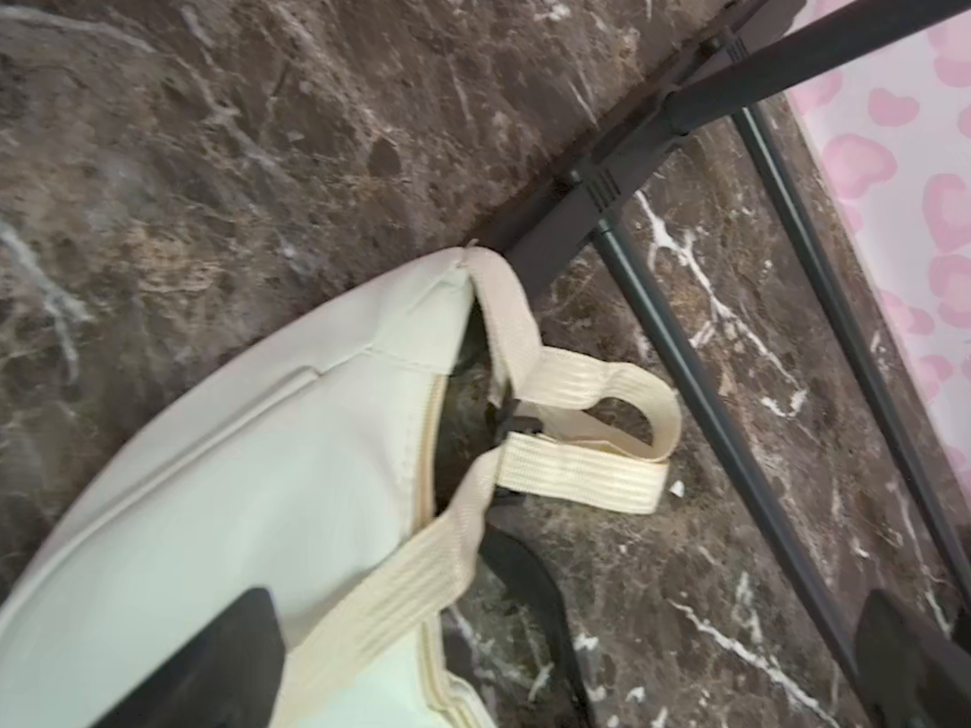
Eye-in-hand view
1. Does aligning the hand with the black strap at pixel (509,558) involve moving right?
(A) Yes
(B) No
B
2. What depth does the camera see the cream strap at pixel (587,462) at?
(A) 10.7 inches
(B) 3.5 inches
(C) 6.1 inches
A
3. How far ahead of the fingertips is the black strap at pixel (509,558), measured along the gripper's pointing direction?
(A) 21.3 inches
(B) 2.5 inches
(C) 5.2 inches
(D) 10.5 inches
C
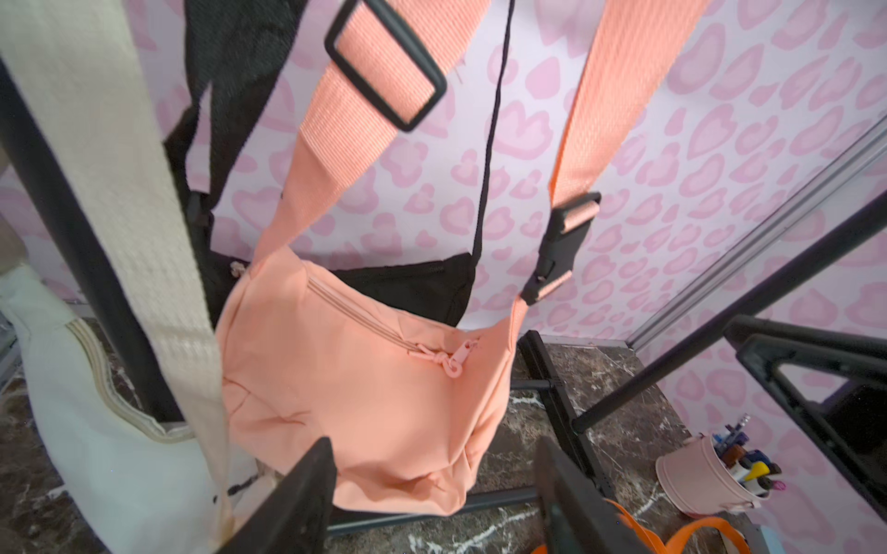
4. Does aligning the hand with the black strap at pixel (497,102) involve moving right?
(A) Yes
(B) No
A
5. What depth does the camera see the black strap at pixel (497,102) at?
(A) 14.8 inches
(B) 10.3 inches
A
